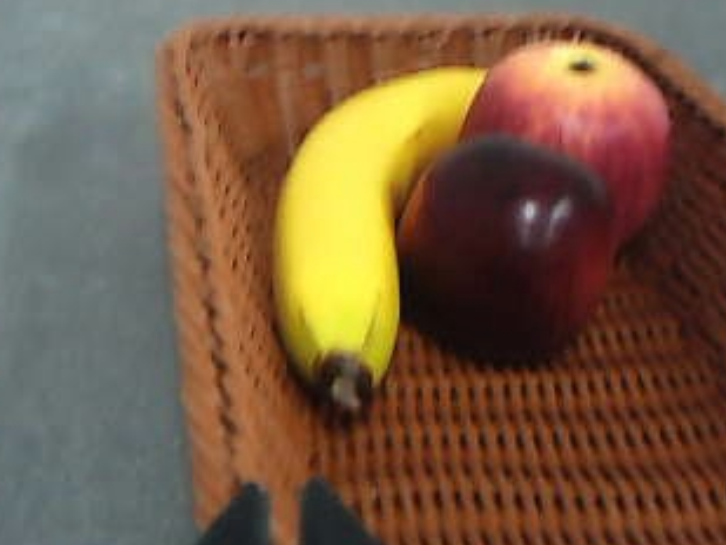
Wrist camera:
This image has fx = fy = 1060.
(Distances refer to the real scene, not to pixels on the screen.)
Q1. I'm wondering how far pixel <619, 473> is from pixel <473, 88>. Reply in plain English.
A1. Roughly 6.2 in in a straight line.

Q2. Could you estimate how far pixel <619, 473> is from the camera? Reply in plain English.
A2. I'd say 11.5 in.

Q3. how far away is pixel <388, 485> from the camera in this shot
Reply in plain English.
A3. Around 10.9 in.

